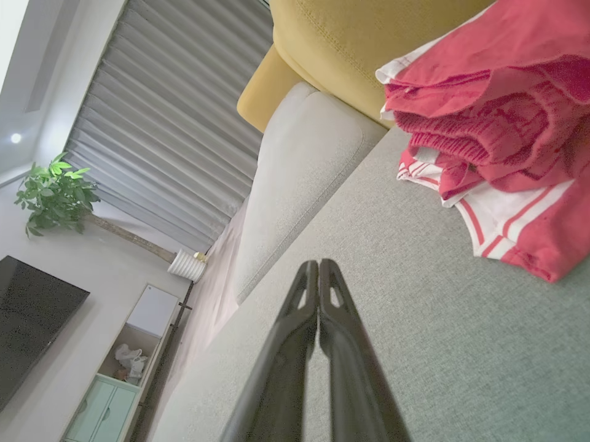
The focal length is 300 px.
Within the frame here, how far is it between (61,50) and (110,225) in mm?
1847

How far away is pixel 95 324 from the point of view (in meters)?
2.753

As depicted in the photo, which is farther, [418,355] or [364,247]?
[364,247]

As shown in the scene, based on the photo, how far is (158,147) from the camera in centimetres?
388.5

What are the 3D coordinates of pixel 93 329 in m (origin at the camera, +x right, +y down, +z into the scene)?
(-1.796, 0.967, 2.706)

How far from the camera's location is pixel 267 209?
825mm

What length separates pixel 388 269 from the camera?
0.244 m

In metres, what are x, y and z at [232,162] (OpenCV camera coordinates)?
(-0.788, -0.741, 3.992)

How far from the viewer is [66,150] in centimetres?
385.9

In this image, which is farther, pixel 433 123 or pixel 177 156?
pixel 177 156

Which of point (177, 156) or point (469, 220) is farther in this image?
point (177, 156)

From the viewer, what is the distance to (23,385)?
6.866ft

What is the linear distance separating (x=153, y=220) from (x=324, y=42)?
4.302 metres

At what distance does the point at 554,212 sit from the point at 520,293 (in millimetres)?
45

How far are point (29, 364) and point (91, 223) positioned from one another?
1.786 meters

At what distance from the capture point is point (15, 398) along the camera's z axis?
200.8 cm

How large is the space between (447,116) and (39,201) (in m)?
3.948

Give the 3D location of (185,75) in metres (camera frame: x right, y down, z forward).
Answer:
(-1.211, -1.615, 3.555)

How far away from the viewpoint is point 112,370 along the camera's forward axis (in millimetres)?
2399

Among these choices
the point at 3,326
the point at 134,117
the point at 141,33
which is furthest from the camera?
the point at 134,117

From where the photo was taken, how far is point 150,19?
334.0 cm

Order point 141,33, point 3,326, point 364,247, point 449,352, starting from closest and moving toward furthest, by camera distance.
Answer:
point 449,352
point 364,247
point 3,326
point 141,33

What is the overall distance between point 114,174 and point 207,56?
186.0cm
